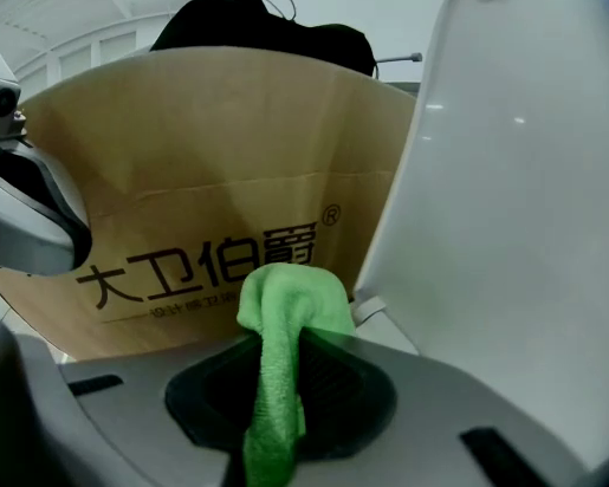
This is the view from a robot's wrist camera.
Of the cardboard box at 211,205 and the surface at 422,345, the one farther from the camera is the cardboard box at 211,205.
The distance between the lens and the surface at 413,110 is 0.212 m.
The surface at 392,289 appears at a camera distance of 0.160 m.
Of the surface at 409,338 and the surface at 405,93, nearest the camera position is the surface at 409,338.
